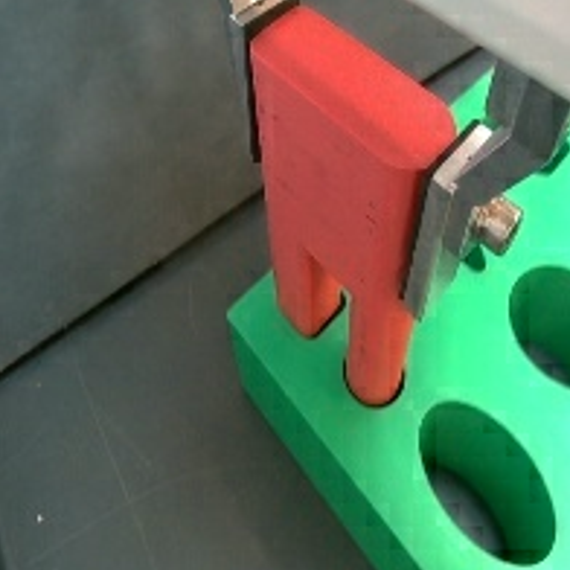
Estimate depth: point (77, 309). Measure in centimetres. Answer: 27.7 centimetres
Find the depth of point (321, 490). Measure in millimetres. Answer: 216 millimetres
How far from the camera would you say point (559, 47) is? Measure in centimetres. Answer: 6.4 centimetres
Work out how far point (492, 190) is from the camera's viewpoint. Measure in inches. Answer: 4.0 inches
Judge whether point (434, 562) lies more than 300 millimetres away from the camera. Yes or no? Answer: No
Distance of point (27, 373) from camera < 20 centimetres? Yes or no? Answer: No
